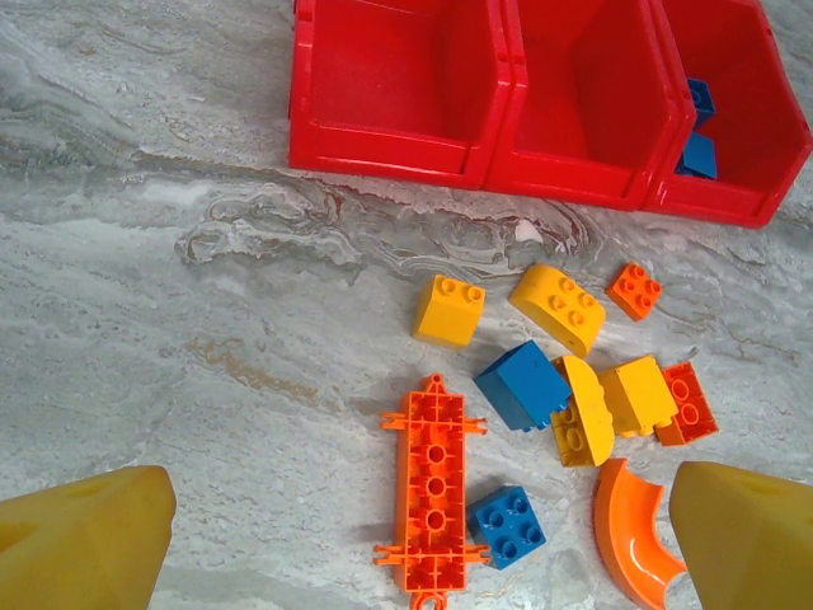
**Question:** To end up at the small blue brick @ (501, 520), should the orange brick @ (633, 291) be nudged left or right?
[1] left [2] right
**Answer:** 1

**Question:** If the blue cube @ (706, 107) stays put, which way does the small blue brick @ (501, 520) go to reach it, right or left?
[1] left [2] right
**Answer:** 2

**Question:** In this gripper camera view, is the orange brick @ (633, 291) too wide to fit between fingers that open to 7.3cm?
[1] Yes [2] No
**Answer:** 2

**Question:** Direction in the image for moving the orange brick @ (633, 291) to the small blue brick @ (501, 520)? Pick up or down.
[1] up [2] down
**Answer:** 2

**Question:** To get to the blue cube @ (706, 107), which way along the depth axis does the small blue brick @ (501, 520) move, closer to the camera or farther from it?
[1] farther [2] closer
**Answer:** 1

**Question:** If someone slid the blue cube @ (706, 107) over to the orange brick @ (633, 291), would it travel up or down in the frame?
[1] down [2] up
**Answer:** 1

